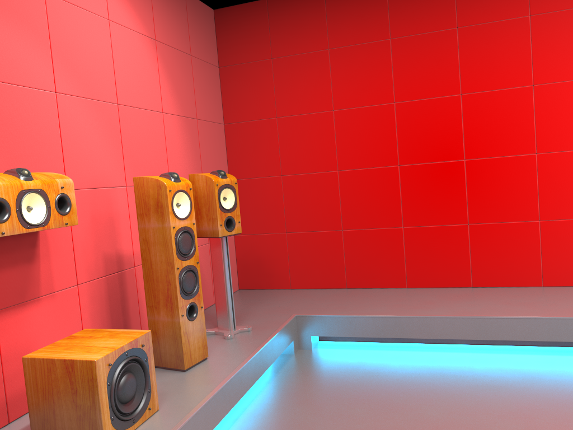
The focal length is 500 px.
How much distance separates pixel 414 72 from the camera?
12.7ft

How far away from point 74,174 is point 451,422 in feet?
7.43

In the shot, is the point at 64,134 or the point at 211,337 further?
the point at 211,337

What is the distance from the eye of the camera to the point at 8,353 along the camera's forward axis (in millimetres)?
2180

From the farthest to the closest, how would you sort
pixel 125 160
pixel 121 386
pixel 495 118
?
pixel 495 118, pixel 125 160, pixel 121 386

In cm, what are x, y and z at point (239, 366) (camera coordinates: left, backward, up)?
(25, -262, -80)

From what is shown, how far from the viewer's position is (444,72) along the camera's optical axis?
150 inches

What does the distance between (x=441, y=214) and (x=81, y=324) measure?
8.88 ft

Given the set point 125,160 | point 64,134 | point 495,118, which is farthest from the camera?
point 495,118

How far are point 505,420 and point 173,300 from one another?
5.65 ft

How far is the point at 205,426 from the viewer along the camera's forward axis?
7.24 ft

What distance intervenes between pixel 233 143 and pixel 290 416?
255 cm

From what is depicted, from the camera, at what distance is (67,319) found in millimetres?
2523

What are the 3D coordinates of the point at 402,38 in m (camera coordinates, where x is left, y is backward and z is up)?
(-0.91, -3.89, 1.38)

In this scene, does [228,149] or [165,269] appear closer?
[165,269]

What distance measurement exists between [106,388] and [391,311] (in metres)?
2.10

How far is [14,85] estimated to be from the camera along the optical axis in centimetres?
229

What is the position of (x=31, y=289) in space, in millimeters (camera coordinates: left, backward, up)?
(1193, -2317, -349)

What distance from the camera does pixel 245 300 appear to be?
13.5ft

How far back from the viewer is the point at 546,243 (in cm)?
371

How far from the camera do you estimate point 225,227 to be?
3.10 meters

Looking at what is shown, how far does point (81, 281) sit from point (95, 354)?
84 centimetres

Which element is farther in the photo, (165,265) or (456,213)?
(456,213)
